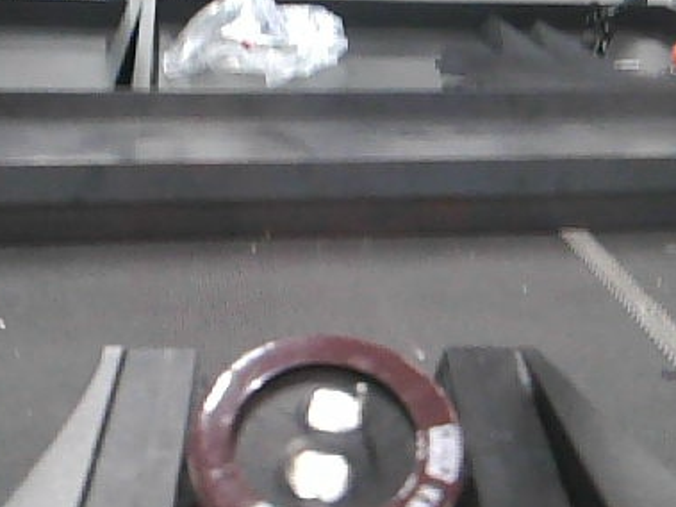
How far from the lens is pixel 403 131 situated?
1018 mm

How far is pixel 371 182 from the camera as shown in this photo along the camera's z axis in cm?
78.7

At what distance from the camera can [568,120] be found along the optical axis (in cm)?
107.6

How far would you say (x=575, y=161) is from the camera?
2.644ft

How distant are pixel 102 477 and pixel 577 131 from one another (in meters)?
1.020

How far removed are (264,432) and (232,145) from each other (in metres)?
0.869

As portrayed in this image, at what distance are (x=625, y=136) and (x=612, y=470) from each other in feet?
3.309

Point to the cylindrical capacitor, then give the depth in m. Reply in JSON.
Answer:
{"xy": [323, 459], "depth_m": 0.098}

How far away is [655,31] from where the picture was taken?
183.5 centimetres

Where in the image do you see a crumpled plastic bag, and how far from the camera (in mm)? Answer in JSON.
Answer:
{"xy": [257, 40], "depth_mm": 1409}

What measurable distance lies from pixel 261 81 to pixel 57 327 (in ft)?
2.468

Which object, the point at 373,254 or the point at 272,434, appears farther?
the point at 373,254

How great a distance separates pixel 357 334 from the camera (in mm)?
675

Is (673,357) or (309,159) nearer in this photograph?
(673,357)

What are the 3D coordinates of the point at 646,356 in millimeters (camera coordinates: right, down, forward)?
(229, 75, 670)

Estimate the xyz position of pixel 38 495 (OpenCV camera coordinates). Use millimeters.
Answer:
(-31, 25, 93)

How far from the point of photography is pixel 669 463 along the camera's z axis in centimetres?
57.4

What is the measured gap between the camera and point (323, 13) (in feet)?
5.118

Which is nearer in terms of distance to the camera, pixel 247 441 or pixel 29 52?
pixel 247 441
